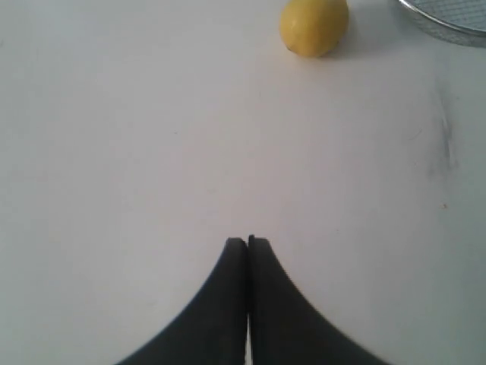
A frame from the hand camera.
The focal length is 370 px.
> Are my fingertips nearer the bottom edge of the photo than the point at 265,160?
Yes.
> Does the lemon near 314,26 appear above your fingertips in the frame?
Yes.
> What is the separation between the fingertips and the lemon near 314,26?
25.4cm.
